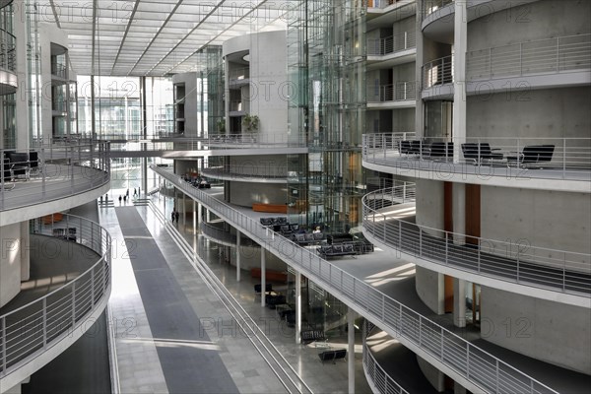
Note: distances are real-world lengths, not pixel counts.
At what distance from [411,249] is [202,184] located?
2137 cm

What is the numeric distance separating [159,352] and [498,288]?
28.5ft

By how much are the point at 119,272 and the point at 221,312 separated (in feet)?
20.4

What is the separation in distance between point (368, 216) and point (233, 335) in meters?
5.76

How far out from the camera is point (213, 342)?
14055 mm

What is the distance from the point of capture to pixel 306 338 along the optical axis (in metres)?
14.0

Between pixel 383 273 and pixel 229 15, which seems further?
pixel 229 15

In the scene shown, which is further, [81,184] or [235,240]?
[235,240]

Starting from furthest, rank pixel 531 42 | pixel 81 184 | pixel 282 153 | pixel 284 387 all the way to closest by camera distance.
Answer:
pixel 282 153 > pixel 284 387 > pixel 531 42 > pixel 81 184

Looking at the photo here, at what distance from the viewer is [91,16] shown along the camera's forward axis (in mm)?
21391

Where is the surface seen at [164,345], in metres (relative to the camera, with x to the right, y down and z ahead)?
(-3.05, 3.44, 13.80)

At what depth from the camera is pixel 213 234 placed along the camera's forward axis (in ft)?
72.8

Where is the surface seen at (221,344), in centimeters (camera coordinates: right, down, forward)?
(-175, 346, 1397)

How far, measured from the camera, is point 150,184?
158 feet

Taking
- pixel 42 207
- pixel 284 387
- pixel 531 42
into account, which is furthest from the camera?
pixel 284 387

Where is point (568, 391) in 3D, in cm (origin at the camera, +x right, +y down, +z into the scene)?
(301, 214, 655)

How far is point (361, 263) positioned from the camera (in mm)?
12648

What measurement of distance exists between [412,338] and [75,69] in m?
37.6

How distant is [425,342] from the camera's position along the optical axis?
791 centimetres

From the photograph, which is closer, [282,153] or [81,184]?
[81,184]

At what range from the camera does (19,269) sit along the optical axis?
22.9 ft

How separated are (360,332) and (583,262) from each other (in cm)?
808

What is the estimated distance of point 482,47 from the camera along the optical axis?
8.76 meters
